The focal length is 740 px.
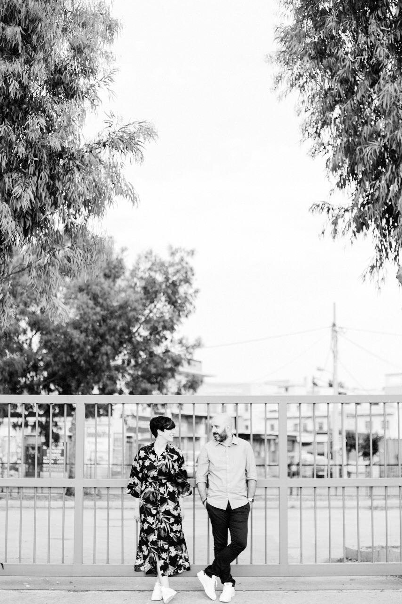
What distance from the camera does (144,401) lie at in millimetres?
7767

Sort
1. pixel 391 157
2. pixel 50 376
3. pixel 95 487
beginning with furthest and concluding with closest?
pixel 50 376 → pixel 391 157 → pixel 95 487

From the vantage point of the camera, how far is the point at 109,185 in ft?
43.8

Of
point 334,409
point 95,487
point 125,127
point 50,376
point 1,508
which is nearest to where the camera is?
point 95,487

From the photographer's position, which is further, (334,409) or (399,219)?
(334,409)

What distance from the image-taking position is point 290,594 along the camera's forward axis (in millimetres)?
7096

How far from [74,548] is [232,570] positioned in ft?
5.46

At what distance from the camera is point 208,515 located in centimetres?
701

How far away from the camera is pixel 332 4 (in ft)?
36.8

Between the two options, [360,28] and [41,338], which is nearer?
[360,28]

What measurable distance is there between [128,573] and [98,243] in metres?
7.75

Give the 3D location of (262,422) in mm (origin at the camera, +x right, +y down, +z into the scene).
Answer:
(5421, 10578, 65460)

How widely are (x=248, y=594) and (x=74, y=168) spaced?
822 centimetres

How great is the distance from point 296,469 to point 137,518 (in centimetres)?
2148

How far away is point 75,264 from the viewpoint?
46.4ft

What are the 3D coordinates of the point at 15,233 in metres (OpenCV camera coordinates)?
(-3.23, -1.20, 12.86)

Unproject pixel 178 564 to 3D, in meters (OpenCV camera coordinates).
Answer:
(-0.21, 2.50, 7.08)

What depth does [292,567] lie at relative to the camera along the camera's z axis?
780cm

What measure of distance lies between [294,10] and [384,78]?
217 cm

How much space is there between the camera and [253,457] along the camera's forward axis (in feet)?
23.4

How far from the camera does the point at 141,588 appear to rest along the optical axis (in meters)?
7.27

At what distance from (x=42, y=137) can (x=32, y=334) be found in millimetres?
14118

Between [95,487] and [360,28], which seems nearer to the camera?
[95,487]
